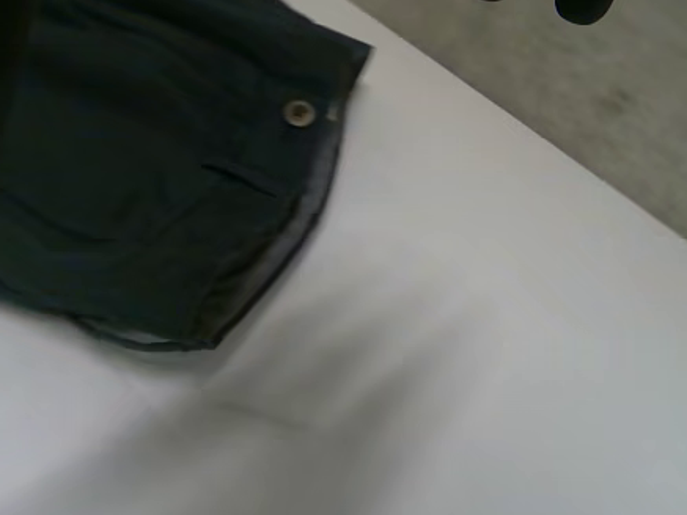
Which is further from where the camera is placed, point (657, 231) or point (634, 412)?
point (657, 231)

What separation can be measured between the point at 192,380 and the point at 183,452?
0.030m

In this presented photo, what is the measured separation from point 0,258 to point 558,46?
0.573 metres

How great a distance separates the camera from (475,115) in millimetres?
583

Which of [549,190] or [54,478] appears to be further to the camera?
[549,190]

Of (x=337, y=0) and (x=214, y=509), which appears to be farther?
(x=337, y=0)

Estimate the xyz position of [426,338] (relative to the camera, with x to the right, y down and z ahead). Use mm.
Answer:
(43, 41, 330)

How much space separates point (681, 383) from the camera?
0.415m

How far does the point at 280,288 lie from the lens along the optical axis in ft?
1.000

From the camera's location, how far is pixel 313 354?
0.944 ft

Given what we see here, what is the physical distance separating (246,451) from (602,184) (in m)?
0.507

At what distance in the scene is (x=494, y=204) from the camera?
47.2cm

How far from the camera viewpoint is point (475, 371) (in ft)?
1.079

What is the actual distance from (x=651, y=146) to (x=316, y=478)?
1.690 feet

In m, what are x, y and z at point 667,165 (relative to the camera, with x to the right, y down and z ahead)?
(0.311, -0.089, 0.613)

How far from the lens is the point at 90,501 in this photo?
204 mm

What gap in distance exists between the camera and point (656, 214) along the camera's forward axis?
2.074 feet

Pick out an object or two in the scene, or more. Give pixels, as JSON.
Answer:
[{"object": "button", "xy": [299, 115]}, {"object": "garment", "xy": [162, 184]}]
